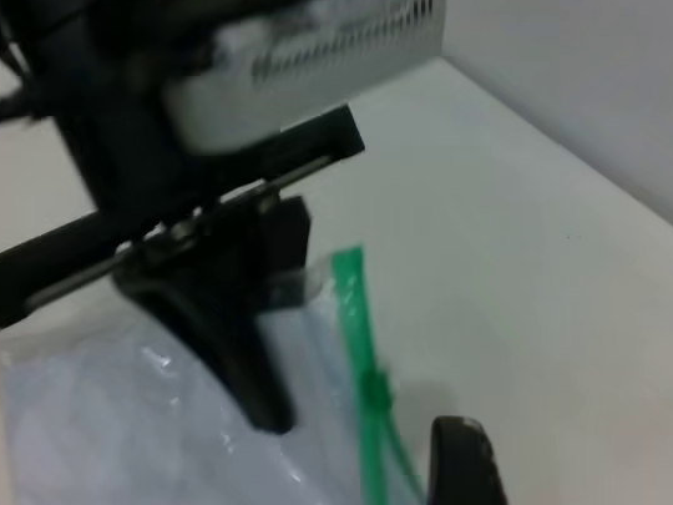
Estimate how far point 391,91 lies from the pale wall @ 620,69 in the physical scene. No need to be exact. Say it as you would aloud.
One hundred seventy-two millimetres
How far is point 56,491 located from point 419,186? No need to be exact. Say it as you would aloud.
Two hundred ninety-four millimetres
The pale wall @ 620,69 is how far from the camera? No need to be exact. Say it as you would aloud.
Four hundred sixty-eight millimetres
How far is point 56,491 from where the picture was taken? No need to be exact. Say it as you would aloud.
Four hundred nine millimetres
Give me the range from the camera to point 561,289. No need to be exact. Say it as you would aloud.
Four hundred fifty-six millimetres
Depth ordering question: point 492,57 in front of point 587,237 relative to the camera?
No
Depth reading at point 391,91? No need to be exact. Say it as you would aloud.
Five hundred eighty-two millimetres
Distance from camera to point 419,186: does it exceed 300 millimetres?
Yes
